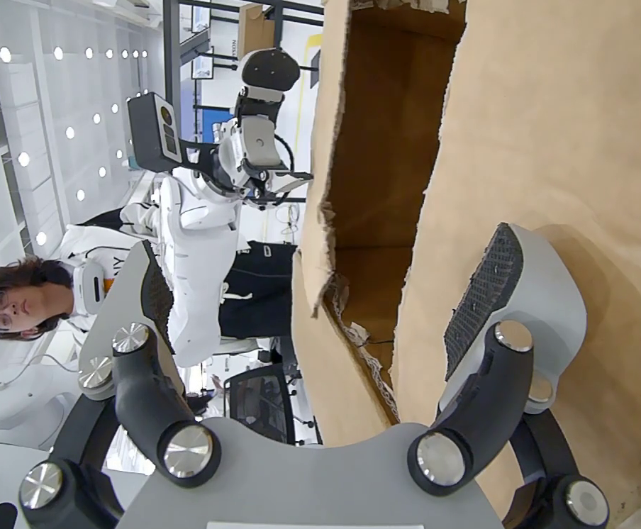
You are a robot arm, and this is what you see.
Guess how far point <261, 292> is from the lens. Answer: 107.8cm.
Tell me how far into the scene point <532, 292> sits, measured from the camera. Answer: 7.5cm.
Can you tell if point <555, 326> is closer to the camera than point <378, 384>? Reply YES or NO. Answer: YES.
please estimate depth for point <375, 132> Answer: 31.1cm.
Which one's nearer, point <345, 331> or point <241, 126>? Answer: Point <345, 331>.
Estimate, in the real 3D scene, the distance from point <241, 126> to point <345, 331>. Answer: 22.2cm.
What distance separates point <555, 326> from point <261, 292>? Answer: 103.6cm.
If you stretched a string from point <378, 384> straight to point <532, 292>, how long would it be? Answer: 16.1cm.
